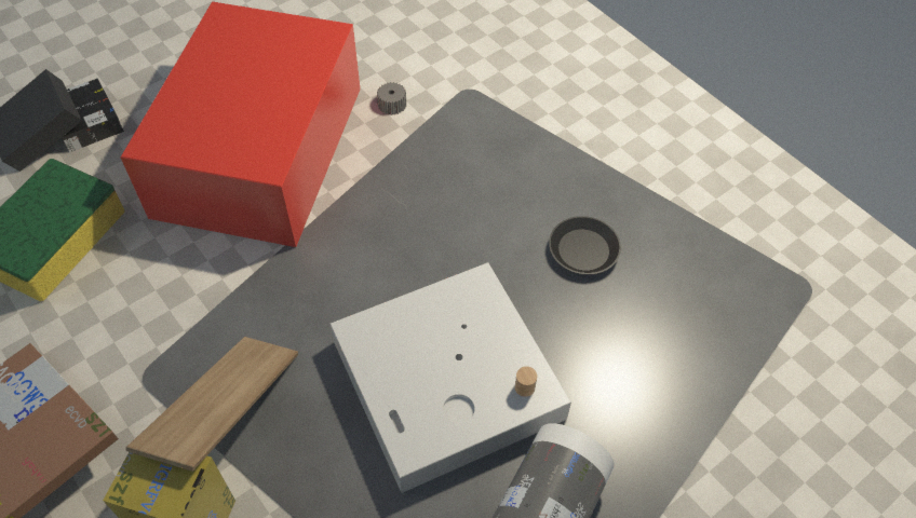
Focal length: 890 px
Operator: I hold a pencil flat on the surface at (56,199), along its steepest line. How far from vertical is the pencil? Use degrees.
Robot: approximately 90°
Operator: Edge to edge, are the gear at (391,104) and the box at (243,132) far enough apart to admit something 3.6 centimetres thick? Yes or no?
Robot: no
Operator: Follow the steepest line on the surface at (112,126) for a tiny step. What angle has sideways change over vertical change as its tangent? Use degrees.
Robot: approximately 0°
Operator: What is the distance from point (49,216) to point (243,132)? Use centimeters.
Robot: approximately 17.6 centimetres
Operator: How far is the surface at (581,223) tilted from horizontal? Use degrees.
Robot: approximately 42°
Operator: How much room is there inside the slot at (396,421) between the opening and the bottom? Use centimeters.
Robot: approximately 0.7 centimetres
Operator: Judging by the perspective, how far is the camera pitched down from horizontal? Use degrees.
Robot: approximately 55°
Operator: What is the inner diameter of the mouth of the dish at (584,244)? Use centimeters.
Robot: approximately 5.8 centimetres
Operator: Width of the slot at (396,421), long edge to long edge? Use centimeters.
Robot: approximately 0.6 centimetres
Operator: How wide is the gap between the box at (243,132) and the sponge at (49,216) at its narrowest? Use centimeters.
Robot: approximately 2.3 centimetres
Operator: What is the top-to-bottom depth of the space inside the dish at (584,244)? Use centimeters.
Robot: approximately 0.7 centimetres
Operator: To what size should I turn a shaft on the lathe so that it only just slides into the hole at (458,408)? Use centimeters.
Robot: approximately 2.3 centimetres
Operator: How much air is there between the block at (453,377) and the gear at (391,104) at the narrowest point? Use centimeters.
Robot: approximately 21.0 centimetres
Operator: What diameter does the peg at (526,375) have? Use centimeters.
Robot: approximately 1.5 centimetres
